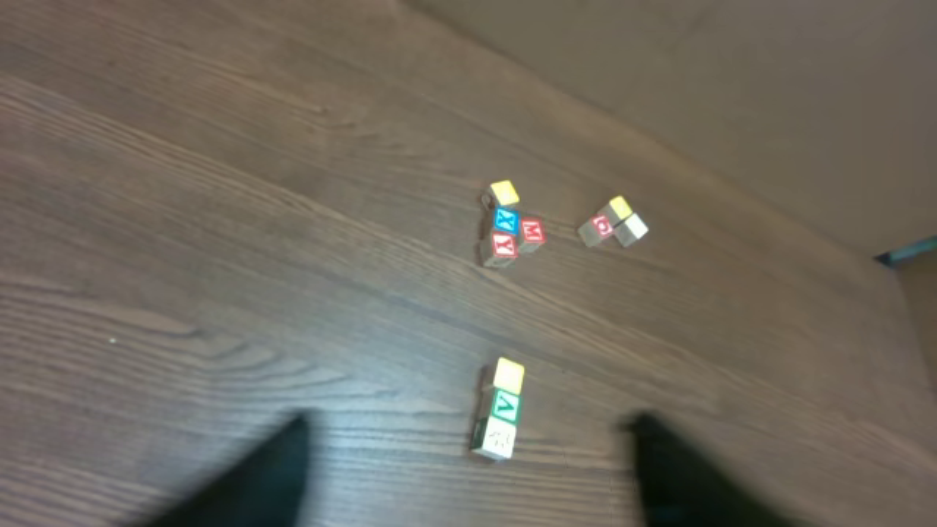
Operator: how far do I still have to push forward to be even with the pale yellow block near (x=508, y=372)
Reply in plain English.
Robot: Close to 308 mm.
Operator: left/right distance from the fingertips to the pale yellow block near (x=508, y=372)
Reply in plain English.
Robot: Approximately 38 mm to the right.
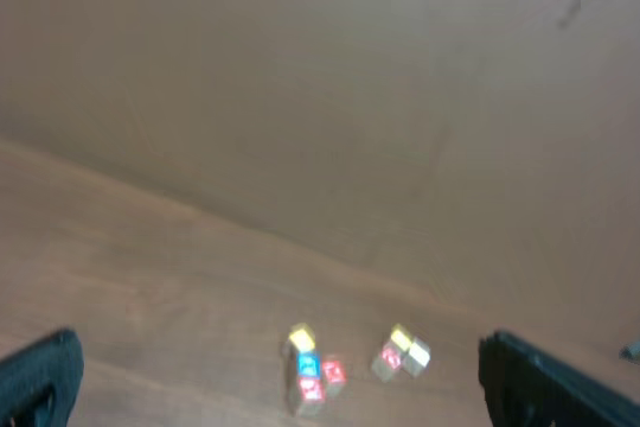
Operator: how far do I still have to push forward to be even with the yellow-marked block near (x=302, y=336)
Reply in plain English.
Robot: Close to 327 mm.
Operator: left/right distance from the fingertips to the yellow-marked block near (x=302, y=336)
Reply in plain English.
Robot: Approximately 32 mm to the right.
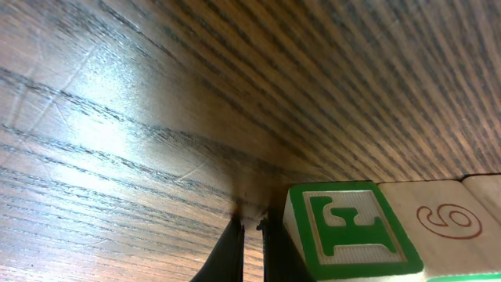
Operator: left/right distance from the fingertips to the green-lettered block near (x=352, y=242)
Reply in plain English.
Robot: Approximately 29 mm to the right.
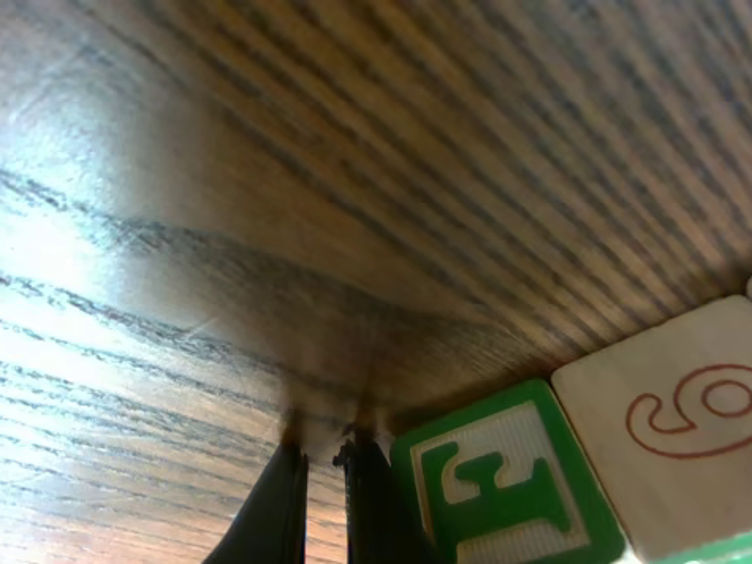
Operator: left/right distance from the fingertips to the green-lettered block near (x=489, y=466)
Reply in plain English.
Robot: Approximately 27 mm to the right.
